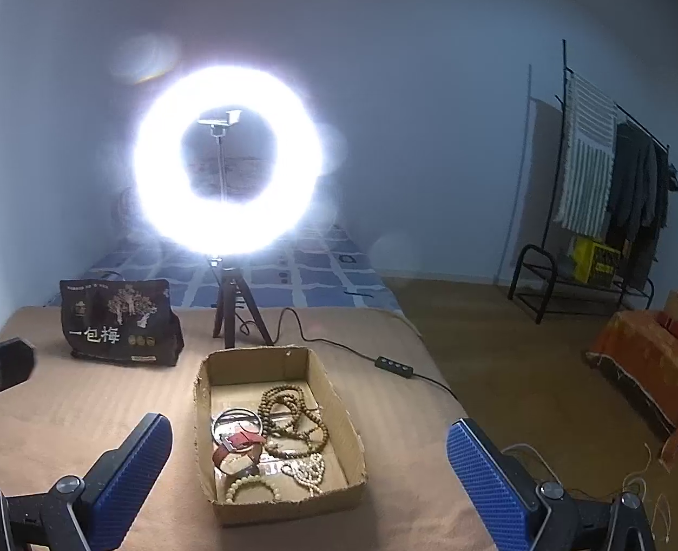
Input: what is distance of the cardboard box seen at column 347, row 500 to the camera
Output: About 29 cm
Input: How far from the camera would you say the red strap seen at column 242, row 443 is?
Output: About 31 cm
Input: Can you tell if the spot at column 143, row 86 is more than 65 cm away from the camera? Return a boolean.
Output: True
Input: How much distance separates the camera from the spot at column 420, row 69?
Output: About 160 cm
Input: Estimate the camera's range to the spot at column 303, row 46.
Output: About 146 cm
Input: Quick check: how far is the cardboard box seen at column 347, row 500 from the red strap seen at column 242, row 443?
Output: About 13 cm
